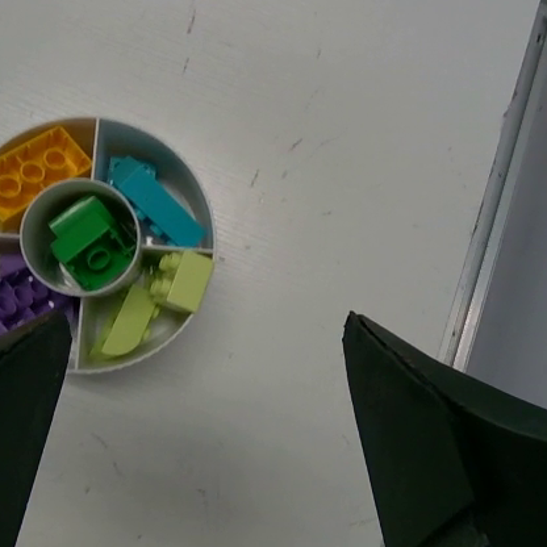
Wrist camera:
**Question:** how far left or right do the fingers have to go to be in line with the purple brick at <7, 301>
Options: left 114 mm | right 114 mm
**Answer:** left 114 mm

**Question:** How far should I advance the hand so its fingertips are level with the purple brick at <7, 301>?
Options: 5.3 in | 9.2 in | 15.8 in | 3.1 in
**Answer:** 3.1 in

